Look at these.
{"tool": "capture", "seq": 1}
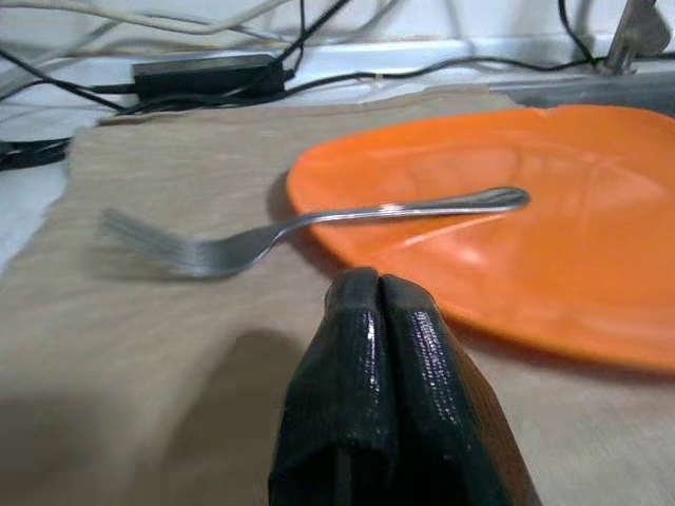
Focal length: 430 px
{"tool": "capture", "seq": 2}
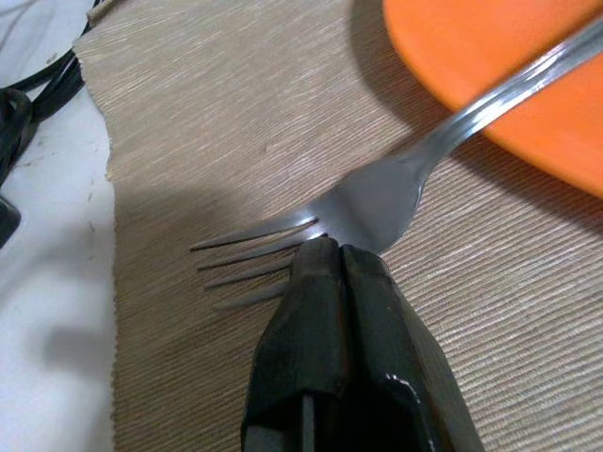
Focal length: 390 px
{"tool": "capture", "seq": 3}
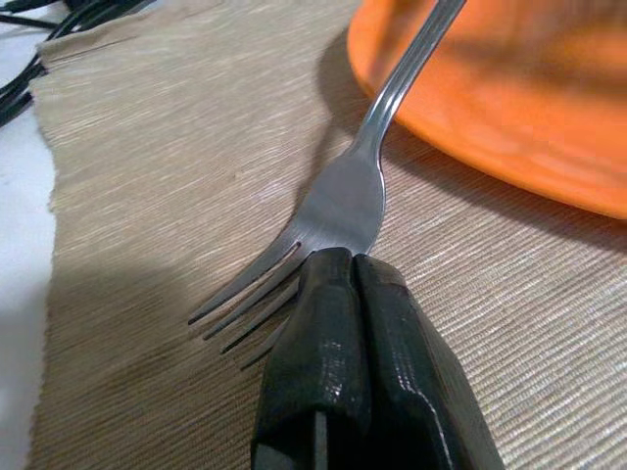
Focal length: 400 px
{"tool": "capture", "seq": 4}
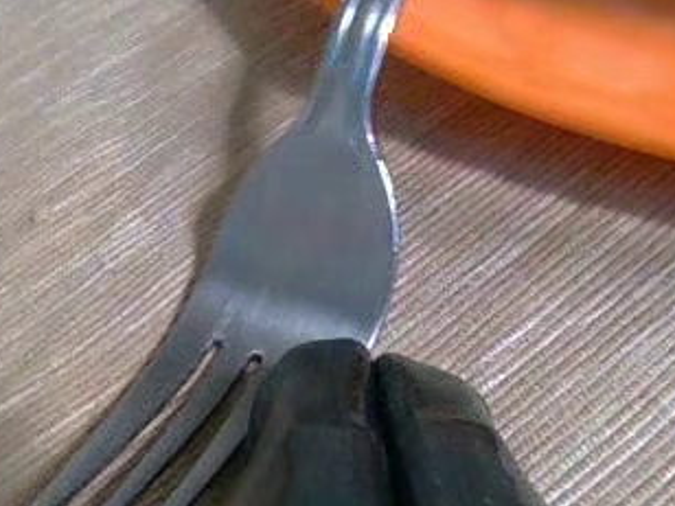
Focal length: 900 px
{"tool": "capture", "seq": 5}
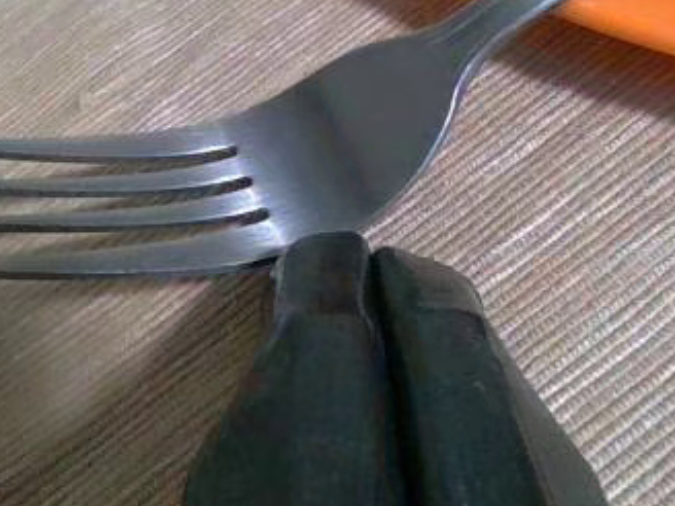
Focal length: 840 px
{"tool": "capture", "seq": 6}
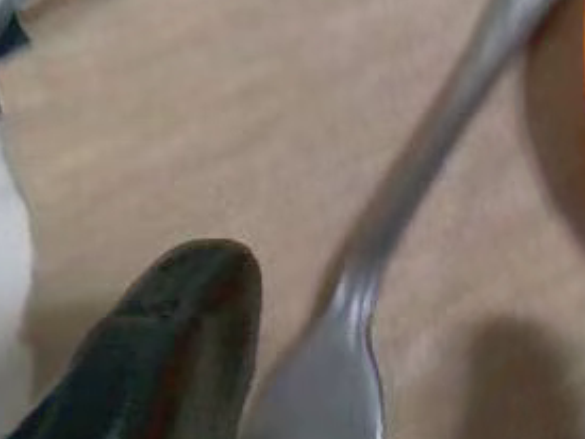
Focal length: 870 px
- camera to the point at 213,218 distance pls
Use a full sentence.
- As far as I can tell, the point at 213,218 is 7.2 inches from the camera.
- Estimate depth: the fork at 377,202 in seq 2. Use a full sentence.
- Seen from the camera, the fork at 377,202 in seq 2 lies at a depth of 4.4 inches.
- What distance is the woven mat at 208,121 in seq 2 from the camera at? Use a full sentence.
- The woven mat at 208,121 in seq 2 appears at a camera distance of 6.0 inches.
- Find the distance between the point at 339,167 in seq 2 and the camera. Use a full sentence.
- The depth of the point at 339,167 in seq 2 is 4.8 inches.
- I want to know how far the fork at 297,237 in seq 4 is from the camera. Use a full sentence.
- The fork at 297,237 in seq 4 lies at roughly 4.7 inches from the camera.
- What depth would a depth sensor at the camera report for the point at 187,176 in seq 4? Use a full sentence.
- The point at 187,176 in seq 4 is at a depth of 5.5 inches.
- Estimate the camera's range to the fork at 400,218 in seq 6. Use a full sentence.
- The image puts the fork at 400,218 in seq 6 at a depth of 6.3 inches.
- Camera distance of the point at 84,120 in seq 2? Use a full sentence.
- Looking through the camera, the point at 84,120 in seq 2 is about 7.7 inches away.
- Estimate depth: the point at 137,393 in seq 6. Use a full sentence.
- The point at 137,393 in seq 6 has a depth from the camera of 2.8 inches.
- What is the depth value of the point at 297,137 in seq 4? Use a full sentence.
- The camera is separated from the point at 297,137 in seq 4 by 5.0 inches.
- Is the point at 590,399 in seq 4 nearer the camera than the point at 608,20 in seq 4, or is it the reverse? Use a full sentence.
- Measured from the camera, the closer of the point at 590,399 in seq 4 and the point at 608,20 in seq 4 is the point at 590,399 in seq 4.
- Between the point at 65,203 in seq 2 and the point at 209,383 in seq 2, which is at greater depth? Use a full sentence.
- Between the point at 65,203 in seq 2 and the point at 209,383 in seq 2, the object deeper in the scene is the point at 65,203 in seq 2.
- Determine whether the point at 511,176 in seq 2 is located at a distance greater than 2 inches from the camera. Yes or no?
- Yes
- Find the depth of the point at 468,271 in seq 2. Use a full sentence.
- From the lens, the point at 468,271 in seq 2 is about 3.8 inches away.
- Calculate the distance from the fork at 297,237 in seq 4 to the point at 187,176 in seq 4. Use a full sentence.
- Measured point to point, the fork at 297,237 in seq 4 and the point at 187,176 in seq 4 are 1.1 inches apart.
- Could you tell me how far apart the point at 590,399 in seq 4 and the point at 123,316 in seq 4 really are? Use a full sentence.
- The actual distance between the point at 590,399 in seq 4 and the point at 123,316 in seq 4 is close to 2.5 inches.
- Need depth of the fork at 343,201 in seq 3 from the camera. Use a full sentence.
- The camera sees the fork at 343,201 in seq 3 at a depth of 4.7 inches.
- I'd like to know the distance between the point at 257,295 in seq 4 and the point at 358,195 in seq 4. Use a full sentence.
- The point at 358,195 in seq 4 lies at a distance from the point at 257,295 in seq 4 of about 0.8 inches.
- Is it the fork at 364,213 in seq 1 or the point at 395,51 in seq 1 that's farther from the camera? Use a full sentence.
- Comparing how far the fork at 364,213 in seq 1 and the point at 395,51 in seq 1 are from the camera, the farther is the point at 395,51 in seq 1.
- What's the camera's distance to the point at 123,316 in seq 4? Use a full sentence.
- The point at 123,316 in seq 4 has a depth from the camera of 4.8 inches.
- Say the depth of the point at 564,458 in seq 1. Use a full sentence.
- Seen from the camera, the point at 564,458 in seq 1 lies at a depth of 4.1 inches.
